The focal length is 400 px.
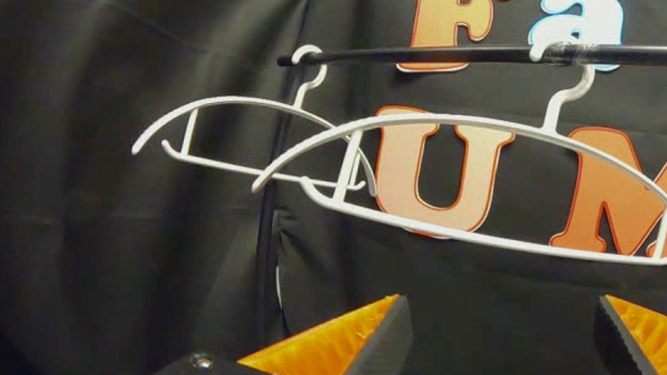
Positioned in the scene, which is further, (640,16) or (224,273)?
(224,273)

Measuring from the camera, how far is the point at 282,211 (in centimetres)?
101.3

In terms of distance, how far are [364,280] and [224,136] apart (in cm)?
47.9

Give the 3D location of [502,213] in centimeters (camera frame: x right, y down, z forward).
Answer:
(33.8, 6.8, 75.2)

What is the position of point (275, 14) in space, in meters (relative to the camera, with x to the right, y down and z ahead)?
(-0.182, -0.468, 0.909)

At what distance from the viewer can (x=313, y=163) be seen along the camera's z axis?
99.9 cm

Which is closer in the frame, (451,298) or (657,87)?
(657,87)

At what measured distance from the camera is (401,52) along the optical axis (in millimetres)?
364

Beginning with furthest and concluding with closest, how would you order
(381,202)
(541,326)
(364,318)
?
(381,202) → (541,326) → (364,318)

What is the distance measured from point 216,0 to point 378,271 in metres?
0.750

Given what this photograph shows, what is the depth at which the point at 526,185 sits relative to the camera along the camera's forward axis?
28.52 inches

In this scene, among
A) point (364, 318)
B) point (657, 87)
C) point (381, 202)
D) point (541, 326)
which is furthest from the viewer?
point (381, 202)

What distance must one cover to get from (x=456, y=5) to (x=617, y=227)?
67.3cm

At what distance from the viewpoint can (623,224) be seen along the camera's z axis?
61.5 centimetres

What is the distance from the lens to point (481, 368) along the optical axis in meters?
0.778

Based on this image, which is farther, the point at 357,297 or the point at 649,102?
the point at 357,297

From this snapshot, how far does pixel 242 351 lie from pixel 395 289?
46.3 cm

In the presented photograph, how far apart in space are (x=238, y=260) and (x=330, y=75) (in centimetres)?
55.9

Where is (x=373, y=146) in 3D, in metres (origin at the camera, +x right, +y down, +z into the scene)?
(0.093, -0.108, 0.907)

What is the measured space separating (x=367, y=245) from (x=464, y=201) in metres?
0.263

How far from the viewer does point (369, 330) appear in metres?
0.159

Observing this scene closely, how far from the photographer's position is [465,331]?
795mm

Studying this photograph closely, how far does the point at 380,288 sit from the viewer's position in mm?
902
